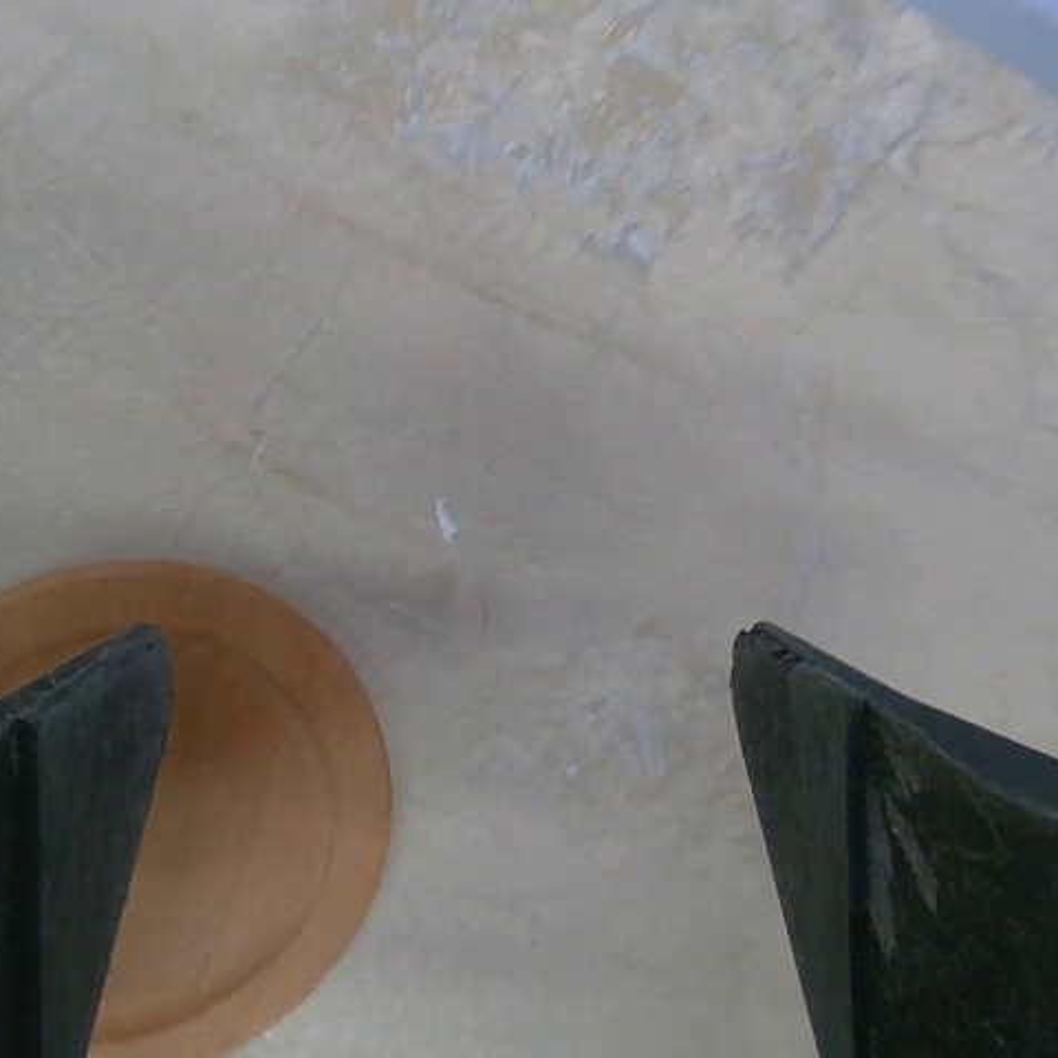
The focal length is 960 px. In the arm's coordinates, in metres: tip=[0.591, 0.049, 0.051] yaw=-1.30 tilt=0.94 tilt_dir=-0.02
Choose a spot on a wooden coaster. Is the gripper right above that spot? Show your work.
Wooden coaster: at (247, 761)
Spot straight below the gripper: (389, 624)
Offset right in the image ≈ -0.027 m
Offset up in the image ≈ -0.023 m
Image right, in the arm's axes = (cos(yaw), sin(yaw)) = (cos(-1.30), sin(-1.30)) = (0.267, -0.964)
Image up, in the arm's axes = (-sin(yaw), cos(yaw)) = (0.964, 0.267)
Move = offset right × image right + offset up × image up = -0.027 × (0.267, -0.964) + (-0.023) × (0.964, 0.267) = (-0.029, 0.020) m
New position = tip + move = (0.591, 0.049) + (-0.029, 0.020) = (0.562, 0.069) m
Length of the move = √((-0.029)² + 0.020²) = 0.035 m
Lined up (within 0.02 m)? 0.035 ≥ 0.02, so no
